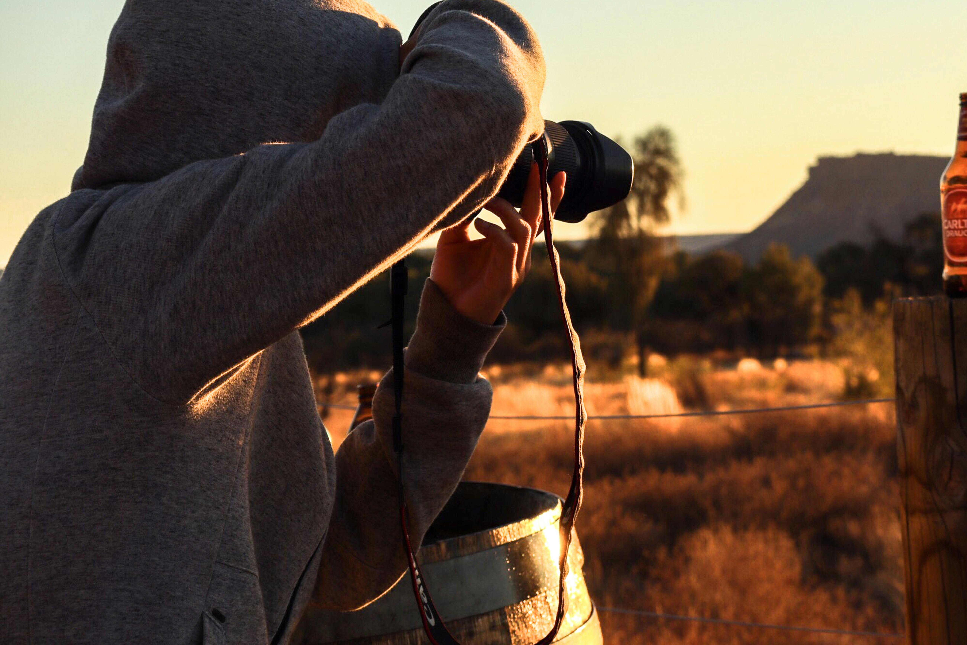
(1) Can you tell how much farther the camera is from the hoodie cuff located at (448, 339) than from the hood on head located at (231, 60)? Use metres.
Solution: 0.234 meters
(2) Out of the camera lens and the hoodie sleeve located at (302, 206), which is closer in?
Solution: the hoodie sleeve
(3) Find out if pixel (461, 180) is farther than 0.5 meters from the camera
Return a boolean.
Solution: true
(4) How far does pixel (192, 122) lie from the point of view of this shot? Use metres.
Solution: 1.092 meters
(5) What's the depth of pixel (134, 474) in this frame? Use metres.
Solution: 1.059 meters
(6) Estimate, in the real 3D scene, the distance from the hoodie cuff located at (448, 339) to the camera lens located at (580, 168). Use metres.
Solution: 0.209 meters
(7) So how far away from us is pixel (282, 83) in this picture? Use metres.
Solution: 1.104 meters
